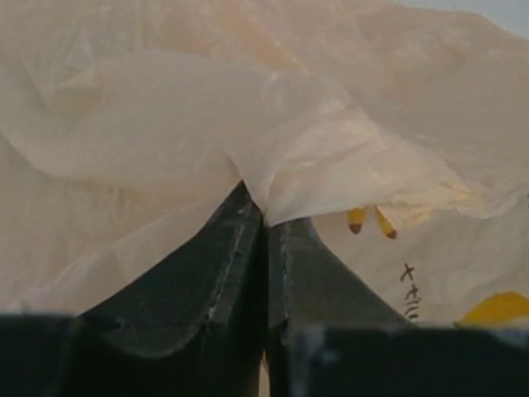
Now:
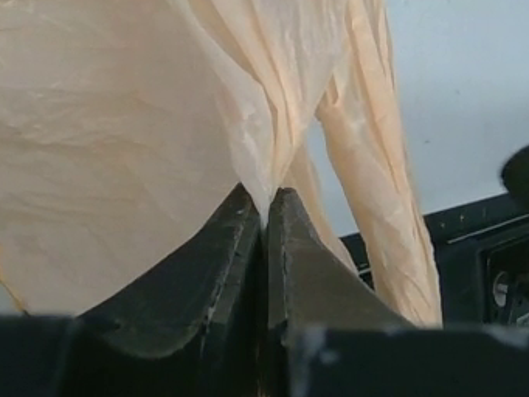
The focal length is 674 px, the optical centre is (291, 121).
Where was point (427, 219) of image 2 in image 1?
out of view
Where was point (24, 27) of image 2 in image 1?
hidden
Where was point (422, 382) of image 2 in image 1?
on the gripper
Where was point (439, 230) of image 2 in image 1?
out of view
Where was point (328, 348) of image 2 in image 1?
on the gripper
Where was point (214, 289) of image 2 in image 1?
on the gripper
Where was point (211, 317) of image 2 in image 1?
on the gripper
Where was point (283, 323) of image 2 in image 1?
on the gripper
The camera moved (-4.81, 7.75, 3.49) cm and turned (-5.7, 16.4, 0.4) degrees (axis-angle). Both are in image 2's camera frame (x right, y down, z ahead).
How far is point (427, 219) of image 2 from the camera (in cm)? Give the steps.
Same point in image 1: out of view, so can't triangulate
Depth by eye ~ 53.6 cm
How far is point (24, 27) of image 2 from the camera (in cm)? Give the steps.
Same point in image 1: hidden, so can't triangulate
Depth by eye ~ 24.5 cm
